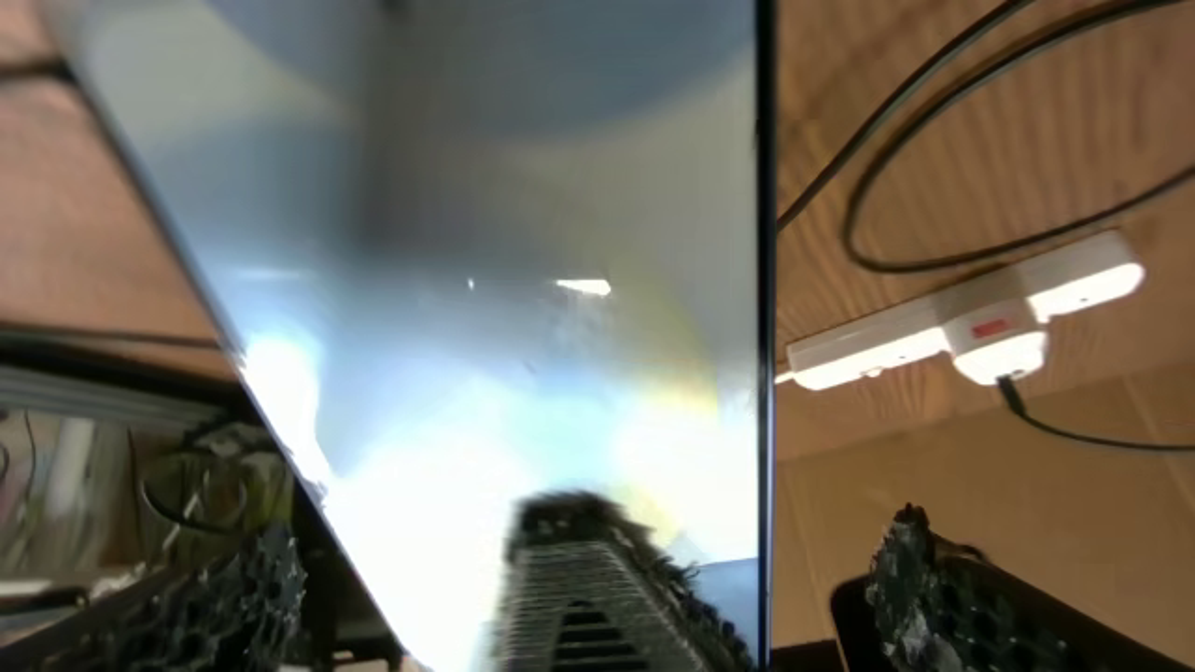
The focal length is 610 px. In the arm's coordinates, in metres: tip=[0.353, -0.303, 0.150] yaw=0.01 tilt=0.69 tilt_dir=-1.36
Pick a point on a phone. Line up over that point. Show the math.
Phone: pixel (454, 180)
Spot straight below the gripper: (591, 535)
Offset right in the picture: about -0.011 m
Offset up in the picture: about 0.046 m
Picture right, in the arm's axes = (cos(yaw), sin(yaw)) = (cos(0.01), sin(0.01)) = (1.000, 0.010)
Picture up, in the arm's axes = (-sin(yaw), cos(yaw)) = (-0.010, 1.000)
Move = offset right * picture right + offset up * picture up = -0.011 * (1.000, 0.010) + 0.046 * (-0.010, 1.000) = (-0.011, 0.046) m
New position = tip + move = (0.353, -0.303) + (-0.011, 0.046) = (0.342, -0.257) m
Length of the move = sqrt((-0.011)^2 + 0.046^2) = 0.047 m
Already lined up (within 0.02 m)? 0.047 >= 0.02, so no
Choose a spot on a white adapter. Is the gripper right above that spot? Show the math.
White adapter: pixel (977, 320)
Spot straight below the gripper: (591, 535)
Offset right in the picture: about 0.249 m
Offset up in the picture: about -0.218 m, ignoring height (the point only appears above the landing spot because of the viewpoint)
Picture right, in the arm's axes = (cos(yaw), sin(yaw)) = (cos(0.01), sin(0.01)) = (1.000, 0.010)
Picture up, in the arm's axes = (-sin(yaw), cos(yaw)) = (-0.010, 1.000)
Move = offset right * picture right + offset up * picture up = 0.249 * (1.000, 0.010) + (-0.218) * (-0.010, 1.000) = (0.251, -0.216) m
New position = tip + move = (0.353, -0.303) + (0.251, -0.216) = (0.604, -0.519) m
Length of the move = sqrt(0.251^2 + (-0.216)^2) = 0.331 m
Lined up (within 0.02 m)? 0.331 >= 0.02, so no
